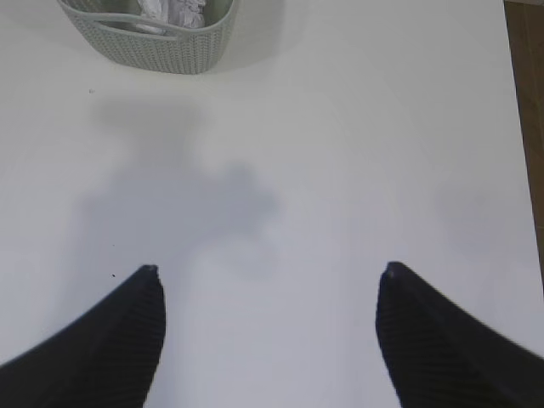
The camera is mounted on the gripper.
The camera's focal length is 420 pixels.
Operator: What's the depth of pixel [445, 126] in this frame in mm?
Robot: approx. 445 mm
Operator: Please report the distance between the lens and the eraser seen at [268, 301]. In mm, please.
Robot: I don't see an eraser.
